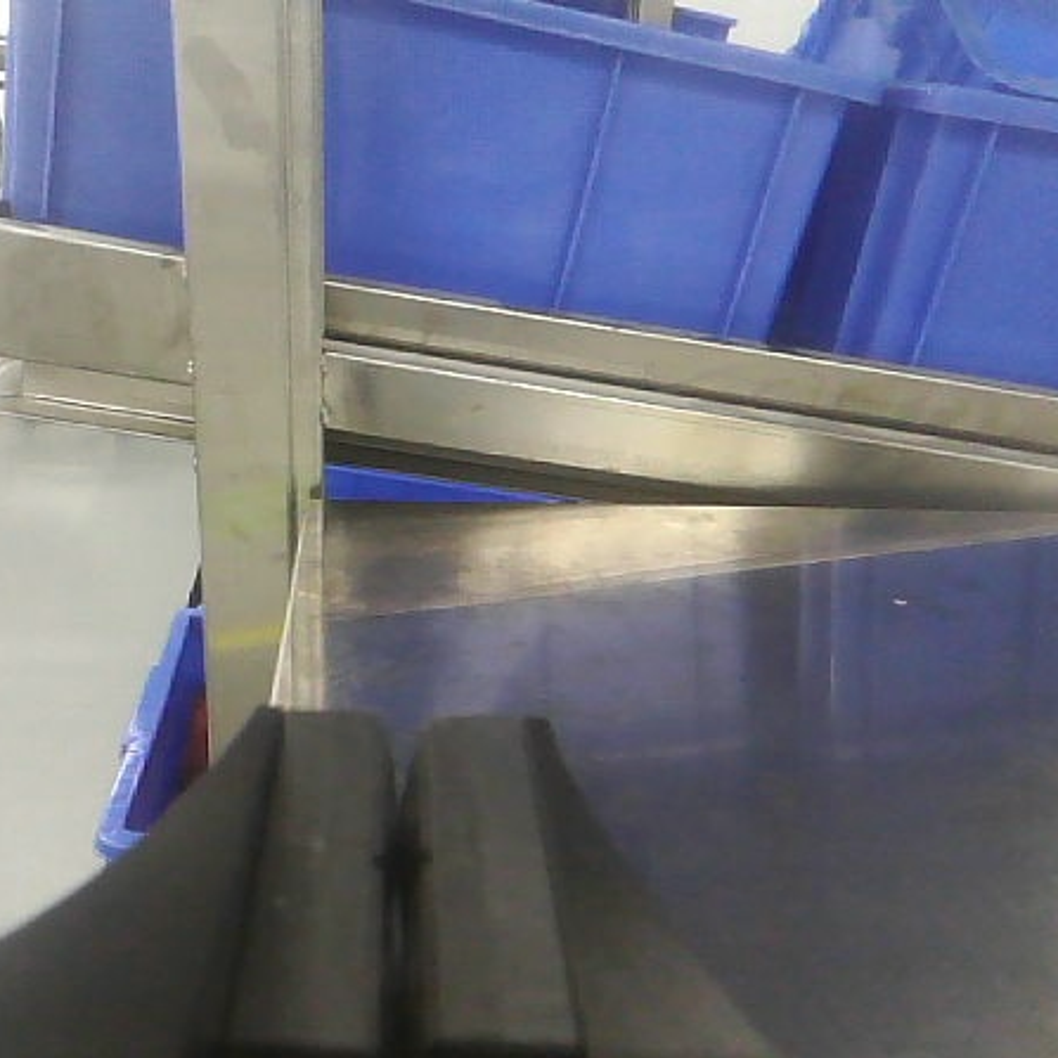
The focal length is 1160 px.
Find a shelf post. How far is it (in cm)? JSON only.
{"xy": [249, 356], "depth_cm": 58.8}
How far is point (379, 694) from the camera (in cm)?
42.9
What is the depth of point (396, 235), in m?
0.667
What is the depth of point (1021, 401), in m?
0.647
